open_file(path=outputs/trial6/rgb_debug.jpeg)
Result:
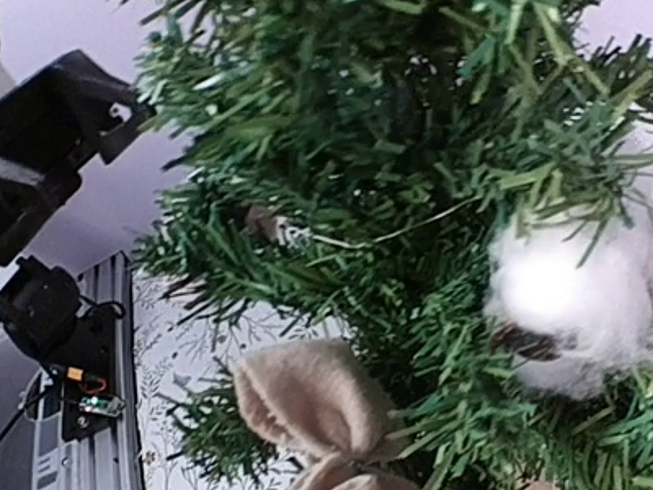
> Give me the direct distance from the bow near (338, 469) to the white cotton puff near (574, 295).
I get 78 millimetres.
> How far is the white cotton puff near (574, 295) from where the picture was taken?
Close to 98 millimetres.
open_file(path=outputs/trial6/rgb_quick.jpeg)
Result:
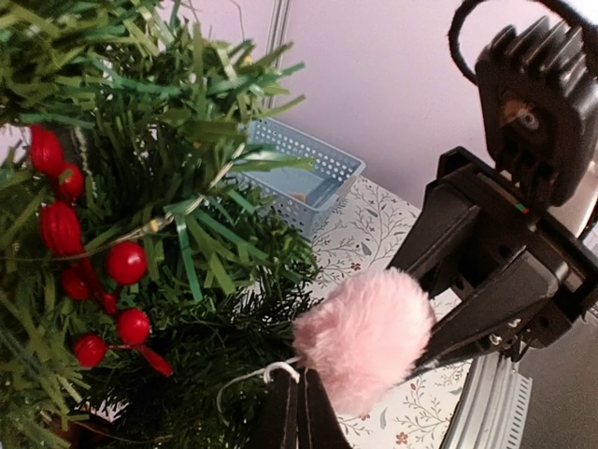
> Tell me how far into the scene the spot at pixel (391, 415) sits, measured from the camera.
Depth: 354 millimetres.
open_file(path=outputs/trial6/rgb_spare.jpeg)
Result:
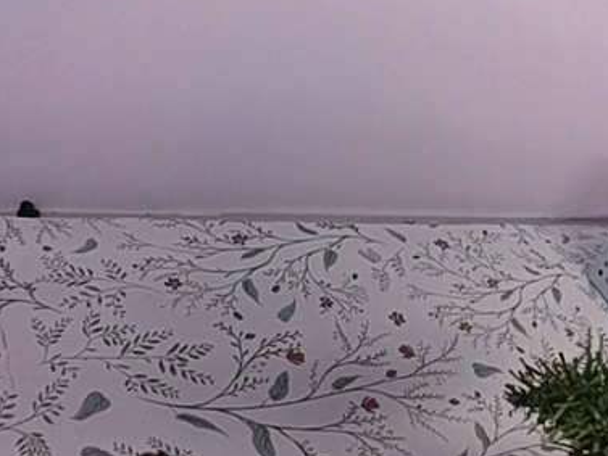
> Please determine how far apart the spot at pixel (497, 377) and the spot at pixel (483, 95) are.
They're about 310 millimetres apart.
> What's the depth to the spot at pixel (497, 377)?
I'd estimate 488 millimetres.
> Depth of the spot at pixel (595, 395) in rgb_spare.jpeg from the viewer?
Its depth is about 180 millimetres.
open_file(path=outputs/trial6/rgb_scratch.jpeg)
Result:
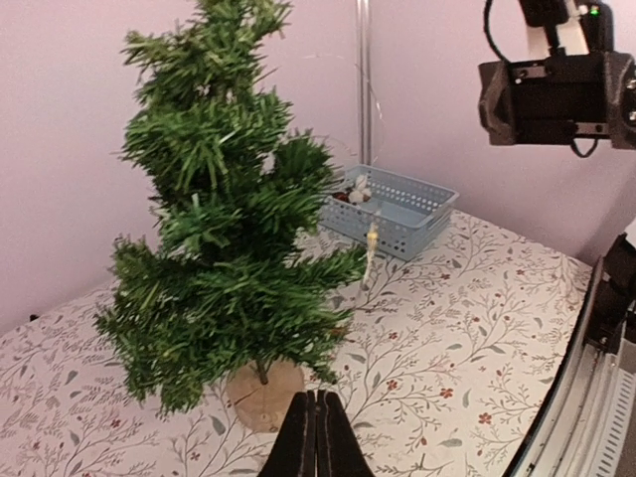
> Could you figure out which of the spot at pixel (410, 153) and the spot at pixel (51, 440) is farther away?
It would be the spot at pixel (410, 153).
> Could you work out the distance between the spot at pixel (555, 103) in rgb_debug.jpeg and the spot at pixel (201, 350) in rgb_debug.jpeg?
They're about 510 millimetres apart.
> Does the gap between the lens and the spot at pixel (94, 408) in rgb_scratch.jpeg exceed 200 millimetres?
yes
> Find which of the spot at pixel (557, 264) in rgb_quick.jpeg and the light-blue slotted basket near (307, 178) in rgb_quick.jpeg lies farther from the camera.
The light-blue slotted basket near (307, 178) in rgb_quick.jpeg is further.
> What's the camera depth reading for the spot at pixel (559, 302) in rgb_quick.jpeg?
Roughly 99 millimetres from the viewpoint.
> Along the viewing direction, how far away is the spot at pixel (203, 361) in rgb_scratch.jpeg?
The depth is 180 millimetres.
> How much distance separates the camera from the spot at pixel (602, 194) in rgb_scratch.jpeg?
Roughly 552 millimetres from the viewpoint.
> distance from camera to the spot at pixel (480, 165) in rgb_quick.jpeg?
132 millimetres, roughly.
